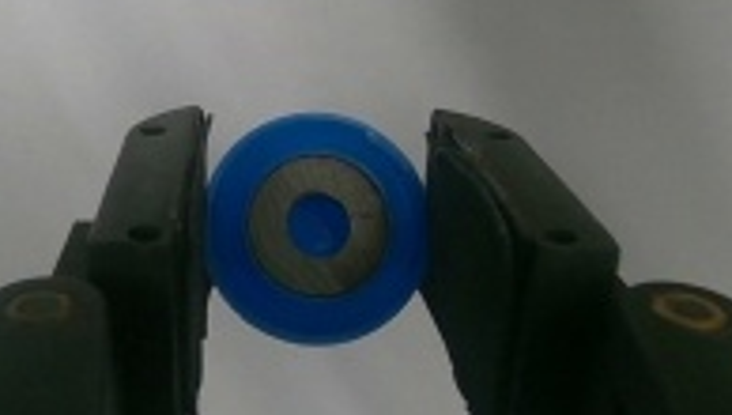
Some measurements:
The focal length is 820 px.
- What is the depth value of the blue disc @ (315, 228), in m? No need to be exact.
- 0.09 m.
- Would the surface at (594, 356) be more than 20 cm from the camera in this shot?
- No.
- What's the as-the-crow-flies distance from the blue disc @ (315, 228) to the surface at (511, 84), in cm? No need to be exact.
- 8 cm.
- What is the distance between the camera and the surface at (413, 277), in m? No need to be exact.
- 0.09 m.
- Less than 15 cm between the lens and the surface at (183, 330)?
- Yes.
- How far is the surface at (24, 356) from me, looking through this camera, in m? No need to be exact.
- 0.06 m.
